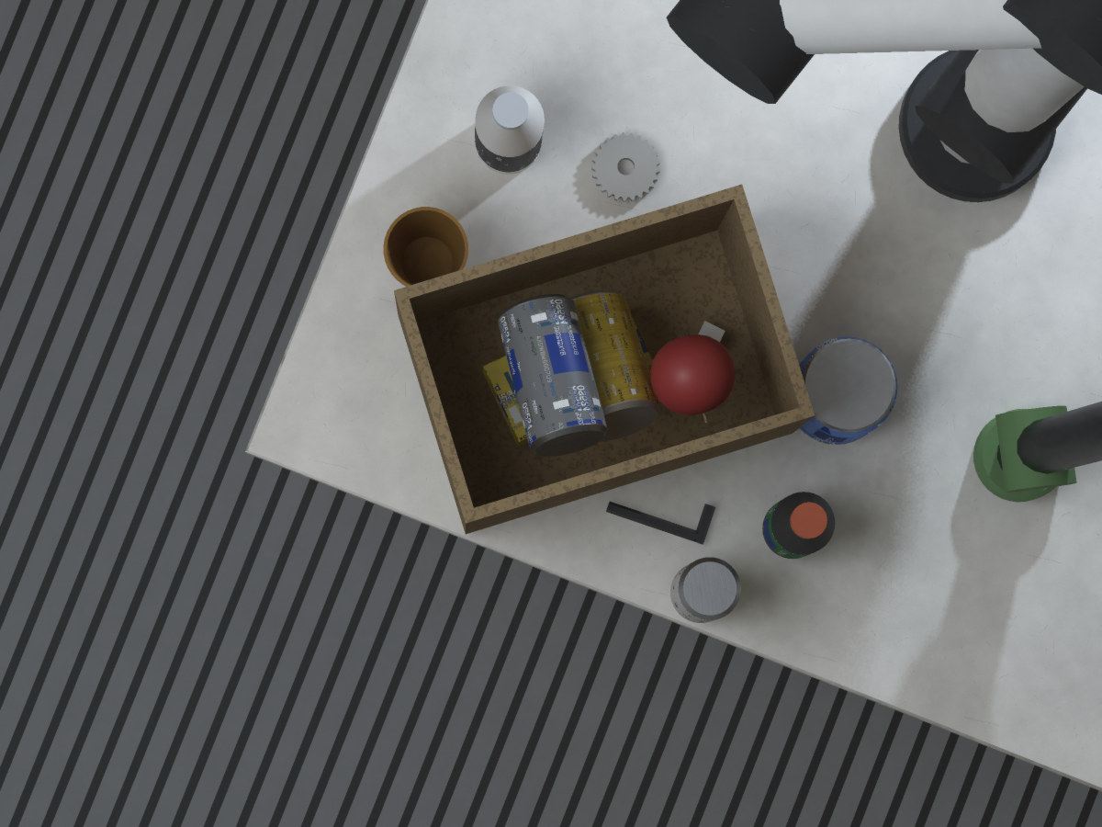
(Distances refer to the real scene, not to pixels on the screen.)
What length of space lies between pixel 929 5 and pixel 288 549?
1.47m

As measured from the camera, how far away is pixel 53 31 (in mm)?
4144

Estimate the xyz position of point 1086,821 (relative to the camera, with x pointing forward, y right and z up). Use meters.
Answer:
(4.109, 0.559, -0.426)

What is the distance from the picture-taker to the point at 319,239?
4.13 metres

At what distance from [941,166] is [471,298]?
1.405 ft

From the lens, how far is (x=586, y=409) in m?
3.23

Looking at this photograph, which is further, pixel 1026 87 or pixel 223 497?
pixel 223 497

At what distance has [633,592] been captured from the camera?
343.7 cm

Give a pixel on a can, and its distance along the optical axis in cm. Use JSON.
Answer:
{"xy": [552, 375], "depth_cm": 323.4}

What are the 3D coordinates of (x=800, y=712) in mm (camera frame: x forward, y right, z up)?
(4110, 260, -312)

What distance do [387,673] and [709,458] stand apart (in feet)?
2.51

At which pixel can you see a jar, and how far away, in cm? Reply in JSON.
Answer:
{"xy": [848, 390], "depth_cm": 332.8}

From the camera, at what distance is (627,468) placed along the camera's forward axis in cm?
322.4

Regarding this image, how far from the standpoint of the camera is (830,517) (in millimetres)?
3317

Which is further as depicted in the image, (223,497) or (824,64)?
(223,497)

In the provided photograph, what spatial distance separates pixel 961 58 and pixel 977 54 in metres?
0.05

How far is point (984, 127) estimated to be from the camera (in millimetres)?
3224

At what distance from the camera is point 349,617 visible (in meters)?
4.11
